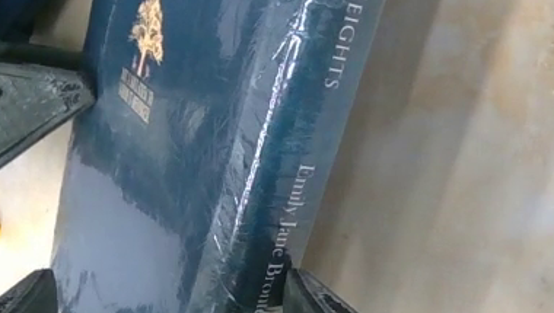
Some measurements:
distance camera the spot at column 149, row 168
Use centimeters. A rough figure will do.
about 18 cm
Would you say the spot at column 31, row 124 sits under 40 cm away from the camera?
yes
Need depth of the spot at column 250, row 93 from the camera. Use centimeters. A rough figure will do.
about 14 cm
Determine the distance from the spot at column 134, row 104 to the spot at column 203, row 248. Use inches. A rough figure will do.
about 3 in
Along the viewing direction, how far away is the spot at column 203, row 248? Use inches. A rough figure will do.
about 6 in
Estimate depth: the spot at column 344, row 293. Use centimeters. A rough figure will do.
about 19 cm
